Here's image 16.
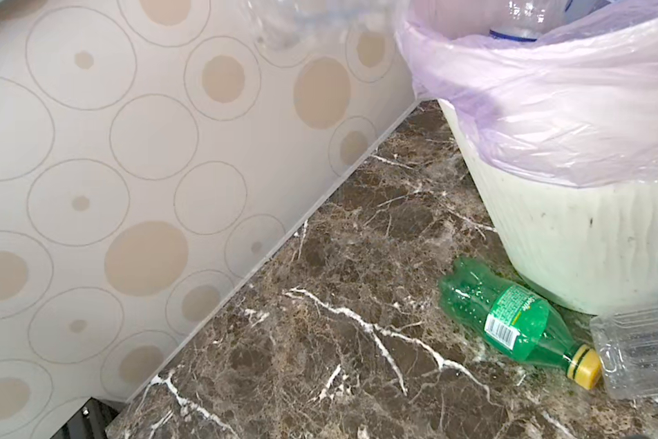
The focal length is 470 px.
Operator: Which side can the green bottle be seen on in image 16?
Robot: right
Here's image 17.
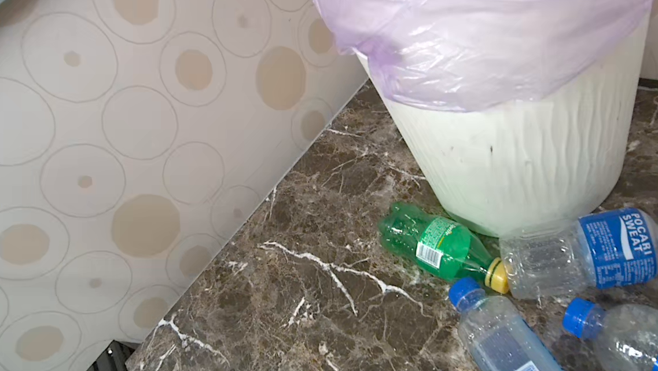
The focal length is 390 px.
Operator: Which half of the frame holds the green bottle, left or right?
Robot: right
